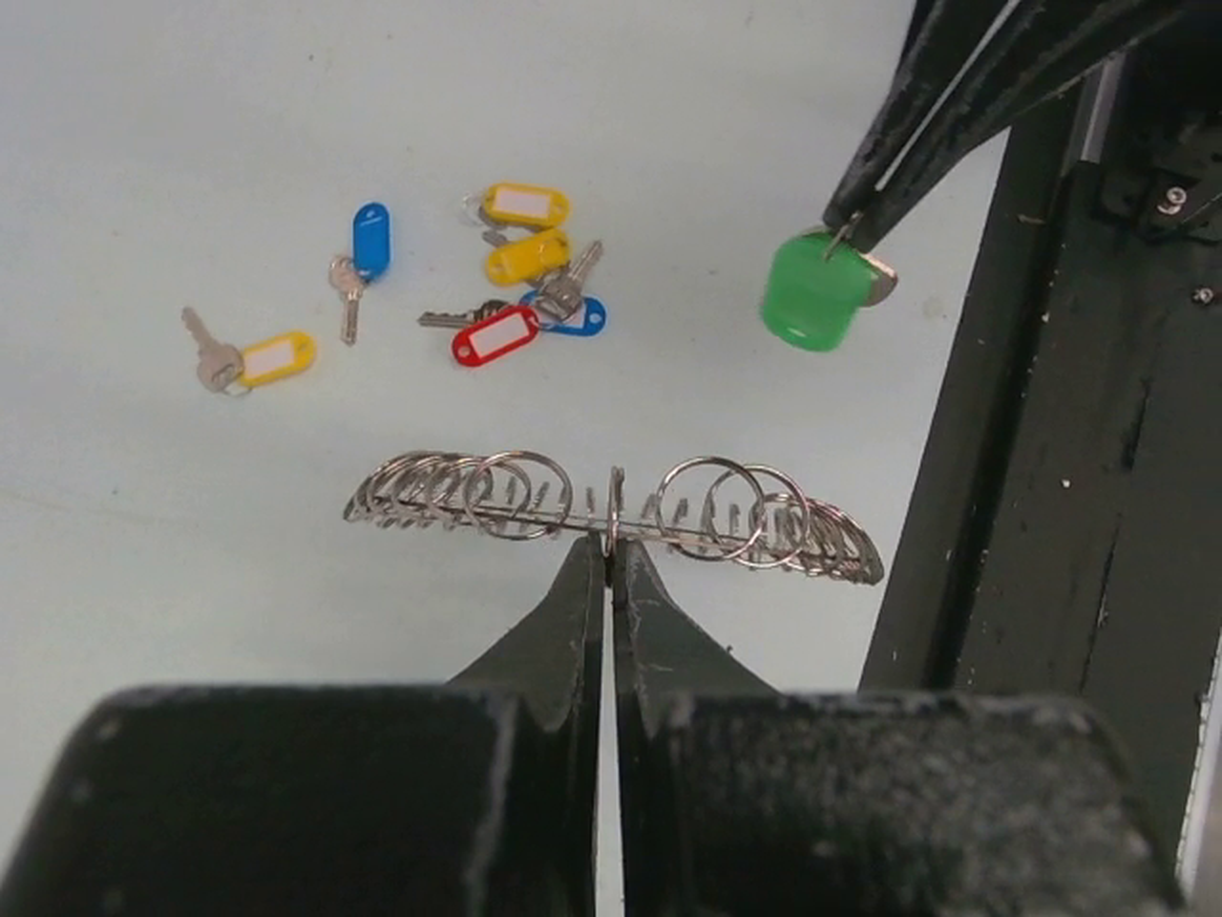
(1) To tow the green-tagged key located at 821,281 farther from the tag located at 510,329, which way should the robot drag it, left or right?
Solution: right
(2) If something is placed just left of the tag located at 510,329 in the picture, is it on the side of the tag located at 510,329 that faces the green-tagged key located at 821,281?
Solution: no
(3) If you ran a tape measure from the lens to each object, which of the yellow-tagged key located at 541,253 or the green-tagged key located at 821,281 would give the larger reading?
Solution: the yellow-tagged key
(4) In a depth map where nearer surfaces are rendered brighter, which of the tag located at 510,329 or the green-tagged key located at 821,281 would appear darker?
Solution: the tag
